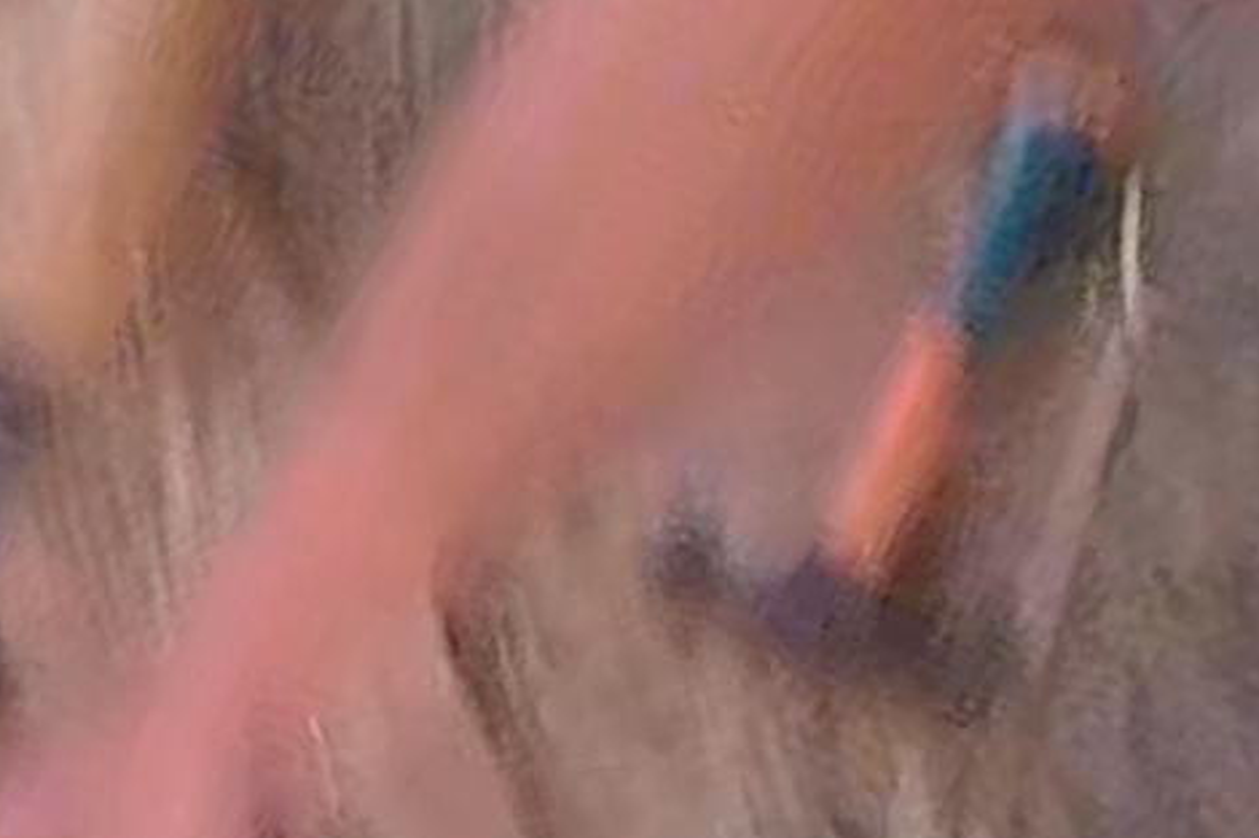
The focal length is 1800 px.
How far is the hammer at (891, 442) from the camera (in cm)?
55.9
